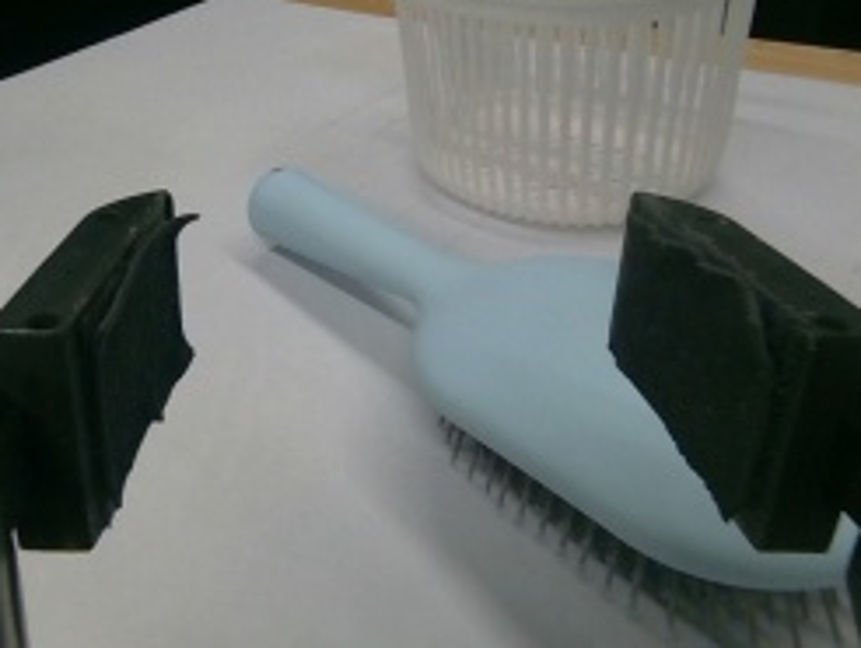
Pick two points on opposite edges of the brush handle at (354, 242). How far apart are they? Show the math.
Actual size ≈ 2.2 cm
Edges: (340, 272), (370, 213)
Size in the image = √((370 - 340)² + (272 - 213)²) = 66 px
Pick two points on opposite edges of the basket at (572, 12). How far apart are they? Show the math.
Actual size ≈ 12.0 cm
Edges: (400, 17), (750, 17)
Size in the image = 750 - 400 = 350 px
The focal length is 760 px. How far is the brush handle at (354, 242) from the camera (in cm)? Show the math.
Depth = focal length × actual size / size in the image = 760 × 2.2 / 66 = 25.3 cm
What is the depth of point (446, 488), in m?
0.194
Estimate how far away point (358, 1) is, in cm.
66.0
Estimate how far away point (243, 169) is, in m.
0.365
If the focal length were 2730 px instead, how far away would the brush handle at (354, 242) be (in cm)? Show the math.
Depth = focal length × actual size / size in the image = 2730 × 2.2 / 66 = 91.0 cm
